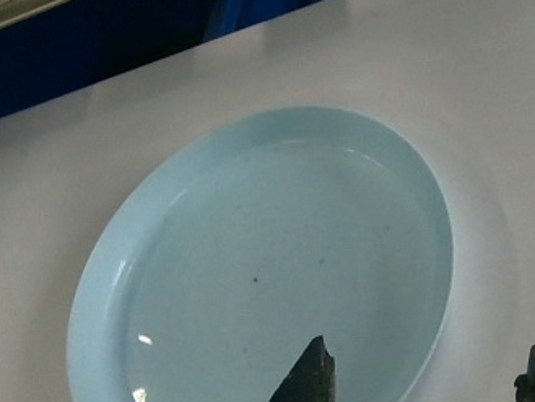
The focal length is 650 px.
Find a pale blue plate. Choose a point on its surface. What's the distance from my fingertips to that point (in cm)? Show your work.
Where the fingertips would meet: pixel (423, 361), depth ≈ 10.1 cm
Pale blue plate: pixel (295, 227), depth ≈ 31.5 cm
Ahead = object depth - fingertip depth = 31.5 - 10.1 = 21.4 cm
Right of the fingertips ≈ -4.3 cm
Down from the fingertips ≈ -1.7 cm
Distance = sqrt(ahead^2 + right^2 + down^2) = sqrt(21.4^2 + (-4.3)^2 + (-1.7)^2) = 21.9 cm
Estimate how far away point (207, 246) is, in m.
0.326
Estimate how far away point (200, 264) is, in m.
0.322
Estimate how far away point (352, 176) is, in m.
0.317
